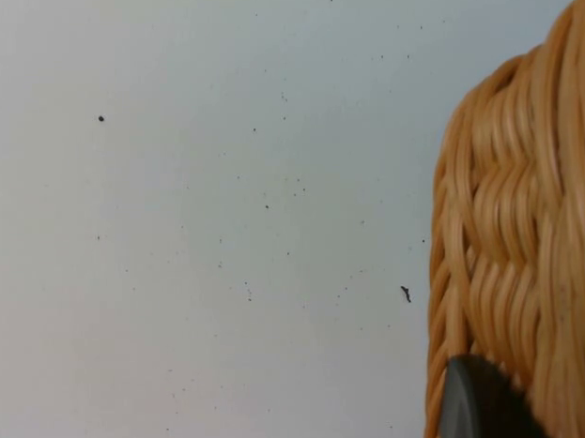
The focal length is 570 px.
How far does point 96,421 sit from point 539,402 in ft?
0.642

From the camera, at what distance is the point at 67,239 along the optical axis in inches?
9.55

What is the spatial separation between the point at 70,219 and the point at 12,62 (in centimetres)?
7.0

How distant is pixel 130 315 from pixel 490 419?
188mm

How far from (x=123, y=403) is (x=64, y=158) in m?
0.106

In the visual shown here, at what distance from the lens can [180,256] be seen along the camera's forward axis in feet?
0.845

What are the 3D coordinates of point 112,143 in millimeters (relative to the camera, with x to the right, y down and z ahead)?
(-80, -34, 257)

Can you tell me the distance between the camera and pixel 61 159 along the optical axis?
247 millimetres

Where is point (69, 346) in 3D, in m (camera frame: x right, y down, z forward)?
(-0.091, 0.052, 0.236)

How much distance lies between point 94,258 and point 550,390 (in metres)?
0.202

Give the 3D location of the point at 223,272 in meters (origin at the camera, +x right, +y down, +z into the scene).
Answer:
(-0.031, 0.024, 0.254)

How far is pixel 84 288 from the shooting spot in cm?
24.2

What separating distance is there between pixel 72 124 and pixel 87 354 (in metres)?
0.098

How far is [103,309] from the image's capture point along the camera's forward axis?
0.244 metres

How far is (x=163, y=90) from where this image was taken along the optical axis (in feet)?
0.887

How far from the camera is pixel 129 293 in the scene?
0.250 meters

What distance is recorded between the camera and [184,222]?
25.8 centimetres

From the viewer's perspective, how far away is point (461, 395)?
10.2 cm
